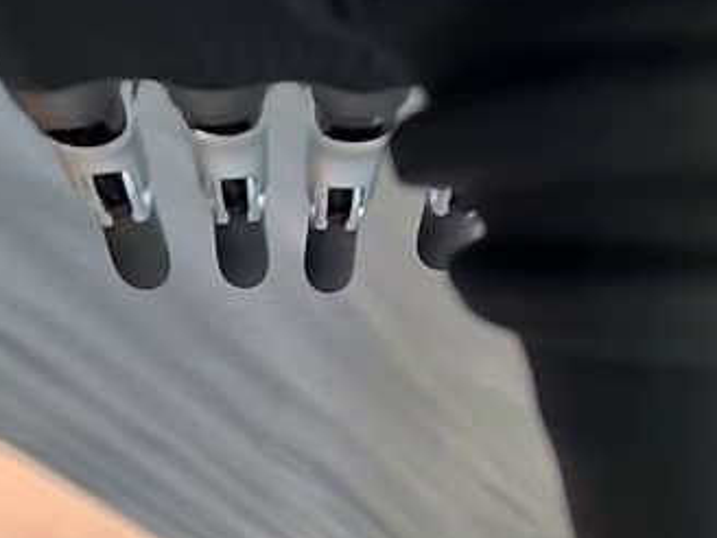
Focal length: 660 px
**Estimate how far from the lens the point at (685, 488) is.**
7.4 centimeters.

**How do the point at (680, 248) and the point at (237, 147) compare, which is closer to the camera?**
The point at (680, 248).

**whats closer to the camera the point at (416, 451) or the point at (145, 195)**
The point at (145, 195).

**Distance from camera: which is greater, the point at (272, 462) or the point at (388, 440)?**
The point at (388, 440).

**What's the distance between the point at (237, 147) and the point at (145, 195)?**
2.7 centimeters.

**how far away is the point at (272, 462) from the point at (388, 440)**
17.4 centimeters.

